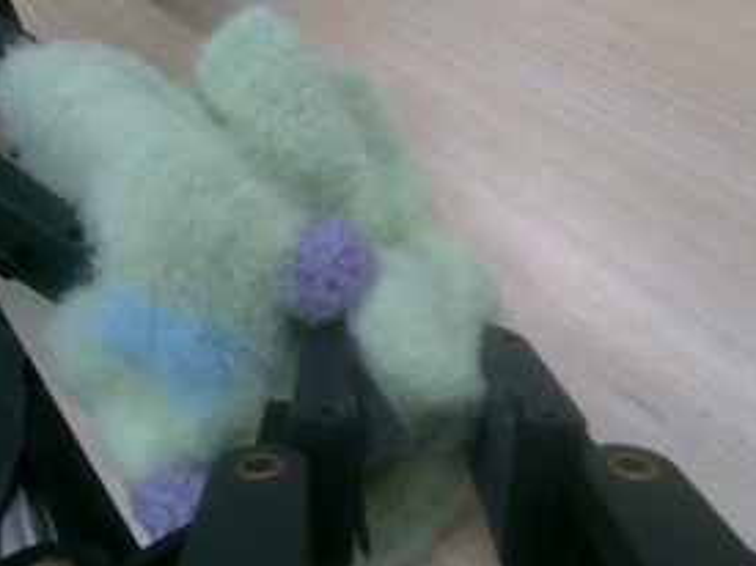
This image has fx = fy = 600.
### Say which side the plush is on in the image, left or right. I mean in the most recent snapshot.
left

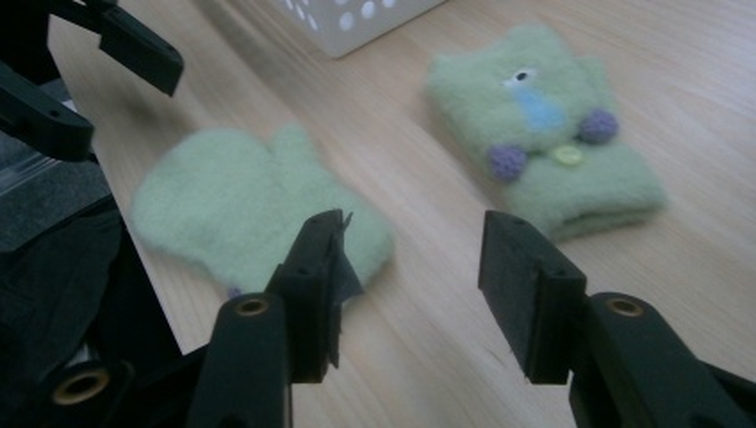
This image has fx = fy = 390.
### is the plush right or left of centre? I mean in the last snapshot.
right

